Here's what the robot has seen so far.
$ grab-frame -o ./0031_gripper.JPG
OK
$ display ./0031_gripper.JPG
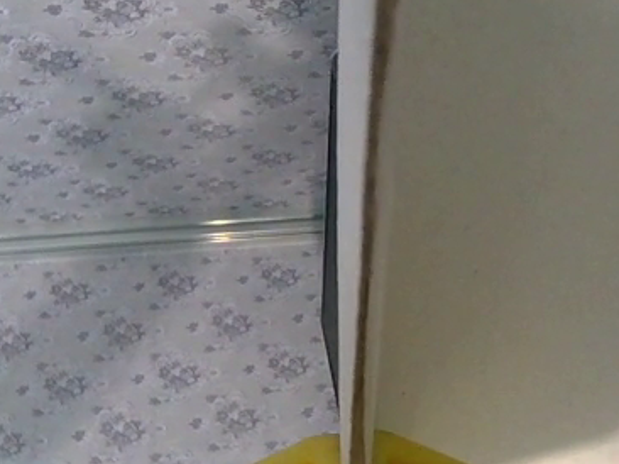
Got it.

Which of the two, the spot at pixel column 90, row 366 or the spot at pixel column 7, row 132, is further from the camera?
The spot at pixel column 90, row 366.
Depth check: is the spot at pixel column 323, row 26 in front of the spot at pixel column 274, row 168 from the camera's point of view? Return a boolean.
True
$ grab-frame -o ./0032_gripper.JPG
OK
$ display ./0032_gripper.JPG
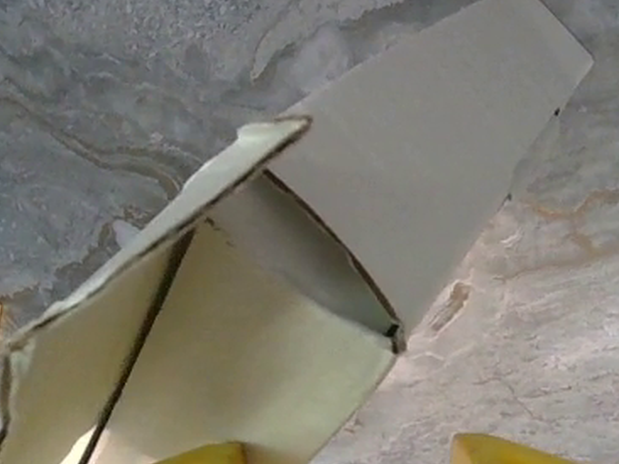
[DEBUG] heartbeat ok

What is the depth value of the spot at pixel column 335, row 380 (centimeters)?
Around 8cm.
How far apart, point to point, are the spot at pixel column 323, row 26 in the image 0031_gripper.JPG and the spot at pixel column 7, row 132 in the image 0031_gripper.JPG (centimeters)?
Around 33cm.
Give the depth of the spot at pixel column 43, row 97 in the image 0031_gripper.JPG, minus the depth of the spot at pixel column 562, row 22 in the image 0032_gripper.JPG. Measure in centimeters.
45cm.
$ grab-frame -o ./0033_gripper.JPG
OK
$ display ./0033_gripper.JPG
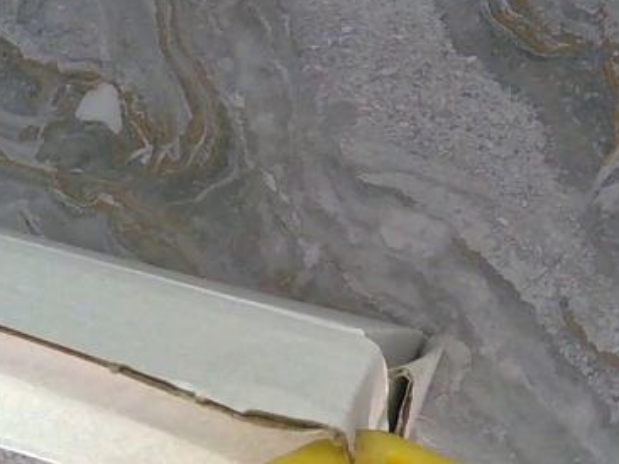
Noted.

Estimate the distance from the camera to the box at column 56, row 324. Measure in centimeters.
Around 13cm.
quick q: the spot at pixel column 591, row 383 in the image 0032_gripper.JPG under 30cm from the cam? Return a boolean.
True
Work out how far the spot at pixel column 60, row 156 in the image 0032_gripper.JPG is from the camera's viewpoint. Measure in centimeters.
Around 30cm.
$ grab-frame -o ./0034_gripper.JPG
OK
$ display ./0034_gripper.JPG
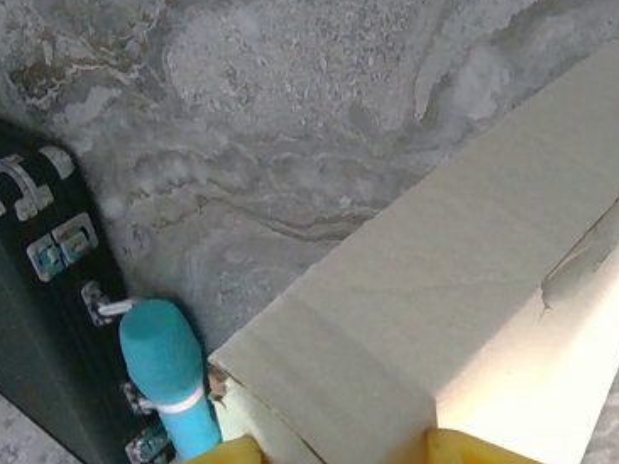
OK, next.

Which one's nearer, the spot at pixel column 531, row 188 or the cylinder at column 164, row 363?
The spot at pixel column 531, row 188.
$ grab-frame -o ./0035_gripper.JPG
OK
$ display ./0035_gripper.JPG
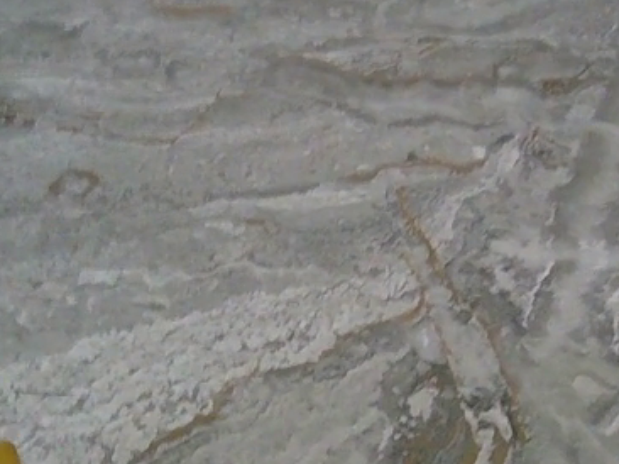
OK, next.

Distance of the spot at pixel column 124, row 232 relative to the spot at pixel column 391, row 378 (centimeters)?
Around 9cm.
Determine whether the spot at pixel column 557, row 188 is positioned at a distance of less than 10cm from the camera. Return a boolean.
False
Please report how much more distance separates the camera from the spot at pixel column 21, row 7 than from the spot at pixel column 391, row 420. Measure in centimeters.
Around 10cm.
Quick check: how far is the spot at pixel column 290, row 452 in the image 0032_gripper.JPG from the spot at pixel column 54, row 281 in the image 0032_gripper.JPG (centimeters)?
Around 29cm.
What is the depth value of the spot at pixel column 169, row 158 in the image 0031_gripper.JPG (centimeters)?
Around 74cm.
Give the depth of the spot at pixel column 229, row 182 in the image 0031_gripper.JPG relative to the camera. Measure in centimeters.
Around 79cm.
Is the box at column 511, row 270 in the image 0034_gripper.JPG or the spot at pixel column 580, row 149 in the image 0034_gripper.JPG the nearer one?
The box at column 511, row 270 in the image 0034_gripper.JPG.
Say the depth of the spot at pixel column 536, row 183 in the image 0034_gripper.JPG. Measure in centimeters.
Around 12cm.
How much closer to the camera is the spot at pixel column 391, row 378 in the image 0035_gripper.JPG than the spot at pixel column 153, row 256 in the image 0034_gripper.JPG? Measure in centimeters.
24cm.
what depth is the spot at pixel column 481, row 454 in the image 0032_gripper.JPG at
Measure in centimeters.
Around 8cm.
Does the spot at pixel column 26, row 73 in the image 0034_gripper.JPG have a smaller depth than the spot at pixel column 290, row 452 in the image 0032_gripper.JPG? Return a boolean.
False
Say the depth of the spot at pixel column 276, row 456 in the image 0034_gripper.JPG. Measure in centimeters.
Around 9cm.
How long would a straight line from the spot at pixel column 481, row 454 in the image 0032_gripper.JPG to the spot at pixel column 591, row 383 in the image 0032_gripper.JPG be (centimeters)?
Around 14cm.
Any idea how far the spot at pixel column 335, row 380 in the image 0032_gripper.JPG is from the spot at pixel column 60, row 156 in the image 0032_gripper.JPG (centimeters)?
Around 25cm.
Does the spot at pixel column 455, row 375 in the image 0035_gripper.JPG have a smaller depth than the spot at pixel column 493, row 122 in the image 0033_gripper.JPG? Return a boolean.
True
